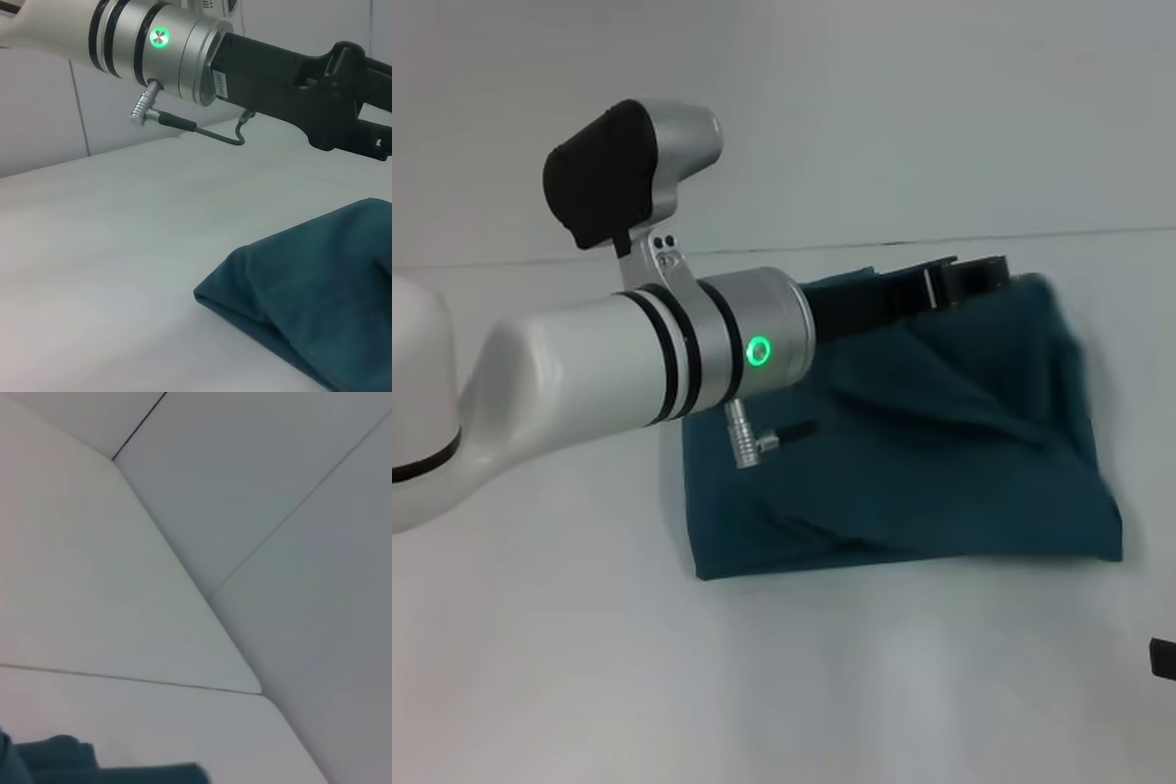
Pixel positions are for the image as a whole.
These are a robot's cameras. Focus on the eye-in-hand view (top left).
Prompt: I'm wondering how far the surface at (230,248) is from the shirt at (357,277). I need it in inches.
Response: 5.8 inches

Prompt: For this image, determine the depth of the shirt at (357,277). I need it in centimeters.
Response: 43.7 centimeters

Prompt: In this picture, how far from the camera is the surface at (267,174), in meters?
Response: 0.746 meters

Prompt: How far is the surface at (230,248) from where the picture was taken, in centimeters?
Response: 53.7 centimeters

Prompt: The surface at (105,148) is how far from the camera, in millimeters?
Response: 983 millimeters

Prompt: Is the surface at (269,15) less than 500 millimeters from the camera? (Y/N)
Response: N

